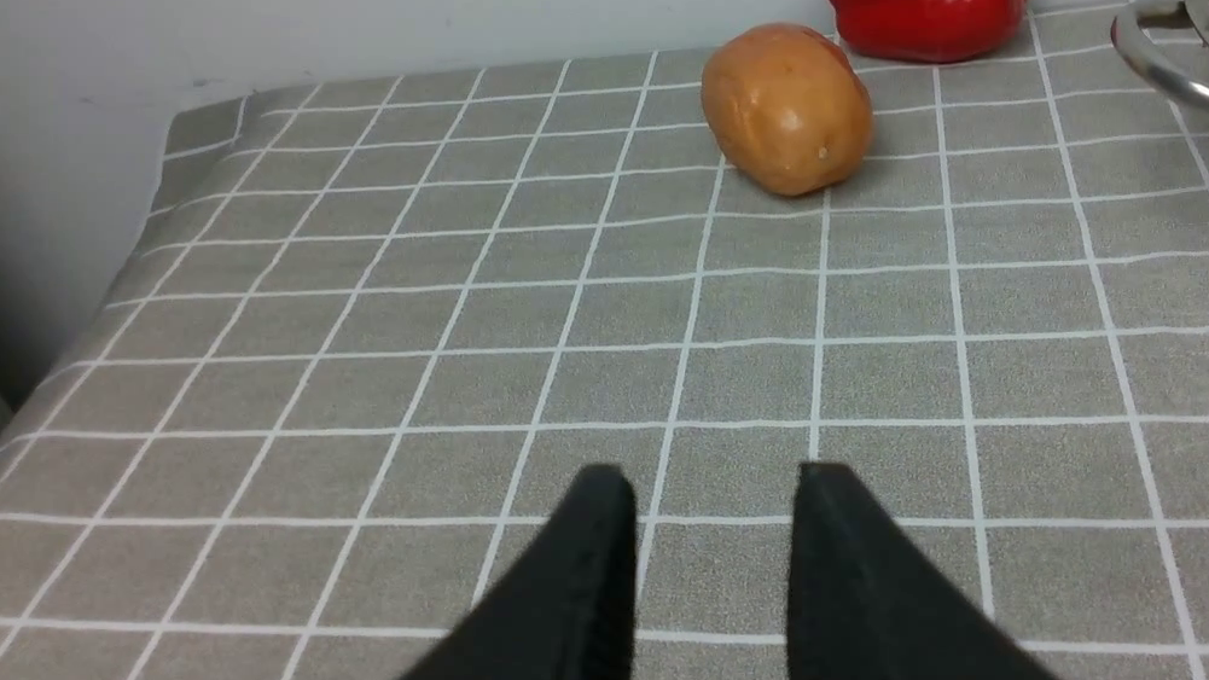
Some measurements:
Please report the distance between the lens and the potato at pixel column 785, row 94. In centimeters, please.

roughly 41.2 cm

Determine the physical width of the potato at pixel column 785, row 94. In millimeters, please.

roughly 60 mm

